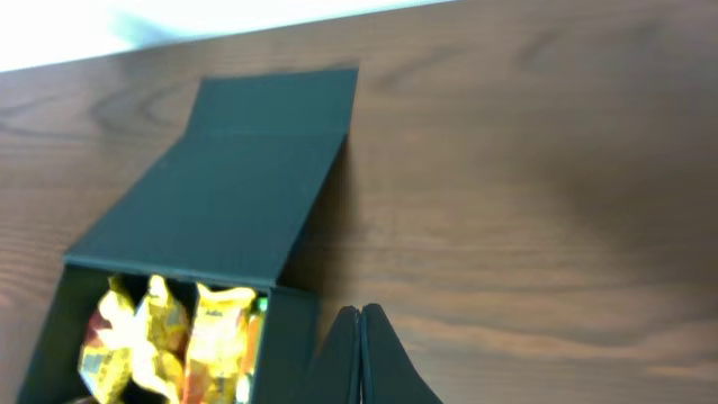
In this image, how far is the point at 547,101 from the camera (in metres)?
0.314

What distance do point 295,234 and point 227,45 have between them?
31.5 centimetres

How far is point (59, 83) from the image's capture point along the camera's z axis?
1.741 ft

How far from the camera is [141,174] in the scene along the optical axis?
419 millimetres

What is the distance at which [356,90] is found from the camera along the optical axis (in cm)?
37.4

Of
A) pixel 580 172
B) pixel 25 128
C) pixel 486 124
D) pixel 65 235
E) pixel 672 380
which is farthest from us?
pixel 25 128

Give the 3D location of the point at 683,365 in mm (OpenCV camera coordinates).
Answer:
(204, 103, 231)

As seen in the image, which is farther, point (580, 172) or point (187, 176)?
point (187, 176)

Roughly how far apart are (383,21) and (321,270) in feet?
0.900

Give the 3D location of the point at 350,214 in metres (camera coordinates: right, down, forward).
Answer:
(-0.008, 0.011, 0.329)

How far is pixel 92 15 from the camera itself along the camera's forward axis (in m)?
0.472

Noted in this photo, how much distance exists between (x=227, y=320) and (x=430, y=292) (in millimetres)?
163

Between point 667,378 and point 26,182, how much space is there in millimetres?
691

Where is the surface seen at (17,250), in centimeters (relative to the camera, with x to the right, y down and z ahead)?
(-41.2, 5.8, 43.3)

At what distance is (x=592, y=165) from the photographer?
0.286m

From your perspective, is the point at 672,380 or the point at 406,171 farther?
the point at 406,171

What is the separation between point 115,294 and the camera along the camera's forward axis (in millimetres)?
311

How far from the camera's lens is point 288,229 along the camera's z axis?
0.270 m

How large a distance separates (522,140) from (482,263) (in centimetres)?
11.2

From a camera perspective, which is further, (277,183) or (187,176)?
(187,176)

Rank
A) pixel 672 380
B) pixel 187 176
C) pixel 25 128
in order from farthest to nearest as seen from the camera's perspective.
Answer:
pixel 25 128
pixel 187 176
pixel 672 380

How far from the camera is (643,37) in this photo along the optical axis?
1.016ft

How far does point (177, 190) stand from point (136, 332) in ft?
0.418
